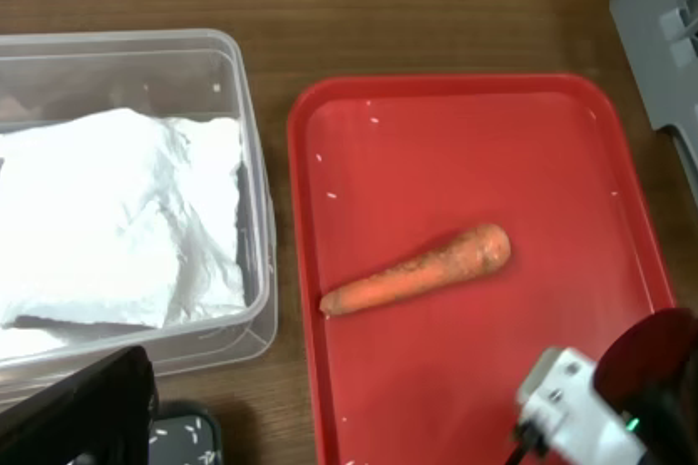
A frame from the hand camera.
Forward distance along the approach axis, fingertips to the carrot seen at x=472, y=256 (cm)? Round it.
=> 26
From the wrist camera view, is the carrot on the gripper's left side? (yes/no)
=> no
